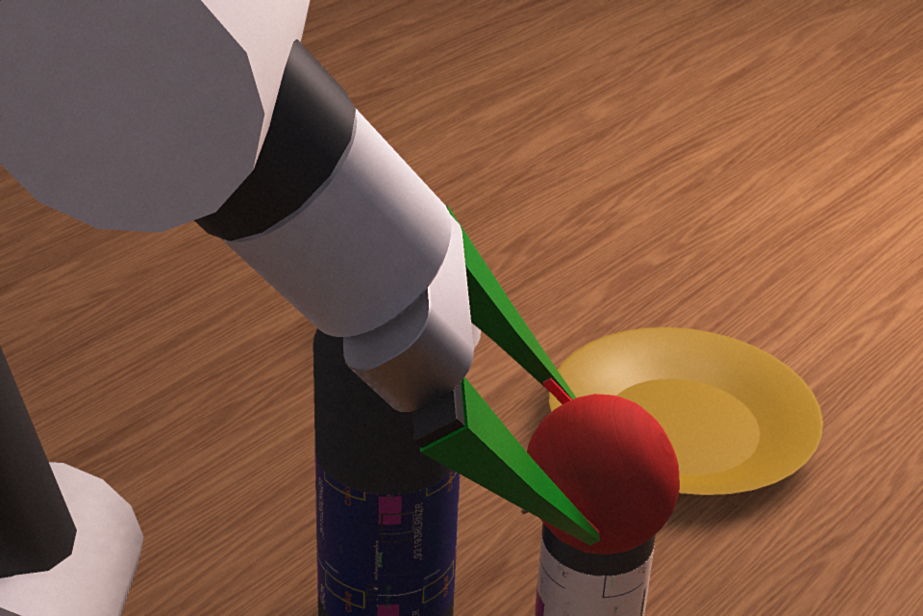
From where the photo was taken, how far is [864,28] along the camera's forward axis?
6.169ft

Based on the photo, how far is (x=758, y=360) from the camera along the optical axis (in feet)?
4.17

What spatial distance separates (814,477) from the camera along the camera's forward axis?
118.3 cm

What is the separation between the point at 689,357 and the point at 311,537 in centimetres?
36.2

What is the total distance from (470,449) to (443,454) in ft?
0.04

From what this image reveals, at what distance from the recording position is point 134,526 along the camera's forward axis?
84.5cm

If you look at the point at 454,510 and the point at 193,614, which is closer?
the point at 454,510

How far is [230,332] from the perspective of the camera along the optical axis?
1.31 metres

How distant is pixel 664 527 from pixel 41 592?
50.9 cm

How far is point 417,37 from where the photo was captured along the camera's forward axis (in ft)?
5.95

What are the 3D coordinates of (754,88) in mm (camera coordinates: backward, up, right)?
(-1734, 242, 322)

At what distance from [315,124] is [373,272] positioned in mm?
65

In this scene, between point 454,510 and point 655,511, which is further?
point 454,510

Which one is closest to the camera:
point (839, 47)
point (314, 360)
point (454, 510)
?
point (314, 360)

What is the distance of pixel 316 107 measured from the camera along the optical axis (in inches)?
22.46

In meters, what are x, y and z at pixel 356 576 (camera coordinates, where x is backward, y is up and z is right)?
(-0.954, -0.162, -0.064)

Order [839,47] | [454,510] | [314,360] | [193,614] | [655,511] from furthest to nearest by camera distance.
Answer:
[839,47] > [193,614] > [454,510] > [314,360] > [655,511]

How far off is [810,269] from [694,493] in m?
0.38

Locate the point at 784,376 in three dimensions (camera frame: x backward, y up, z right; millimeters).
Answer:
(-1254, -55, 257)

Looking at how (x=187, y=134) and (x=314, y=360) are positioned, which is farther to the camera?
(x=314, y=360)

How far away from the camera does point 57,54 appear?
0.51 metres

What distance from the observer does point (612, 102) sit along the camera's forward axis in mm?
1692

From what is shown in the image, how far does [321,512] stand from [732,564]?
317 mm
